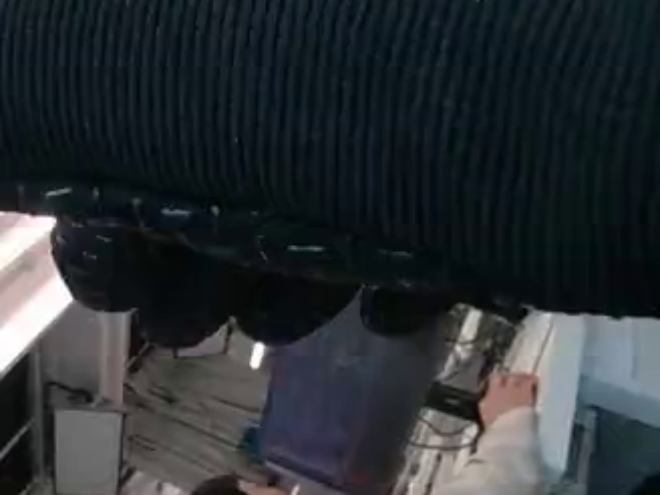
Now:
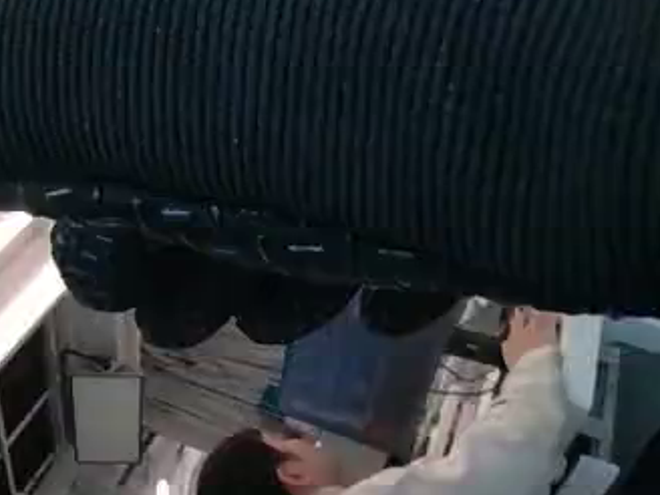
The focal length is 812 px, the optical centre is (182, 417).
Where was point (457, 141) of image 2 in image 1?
on the gripper
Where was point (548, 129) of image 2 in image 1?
on the gripper
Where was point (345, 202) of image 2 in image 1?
on the gripper
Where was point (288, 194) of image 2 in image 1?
on the gripper
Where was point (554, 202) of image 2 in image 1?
on the gripper
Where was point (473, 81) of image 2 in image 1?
on the gripper
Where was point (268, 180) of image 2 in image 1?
on the gripper
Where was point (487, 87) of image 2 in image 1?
on the gripper
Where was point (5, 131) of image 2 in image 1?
on the gripper
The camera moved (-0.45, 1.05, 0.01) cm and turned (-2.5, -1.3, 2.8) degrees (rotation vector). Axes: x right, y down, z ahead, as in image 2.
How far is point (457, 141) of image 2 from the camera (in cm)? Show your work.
Same point in image 1: it moves with the camera, so can't triangulate
Depth ≈ 6.5 cm
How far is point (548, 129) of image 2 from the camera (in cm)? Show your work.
Same point in image 1: it moves with the camera, so can't triangulate
Depth ≈ 6.2 cm
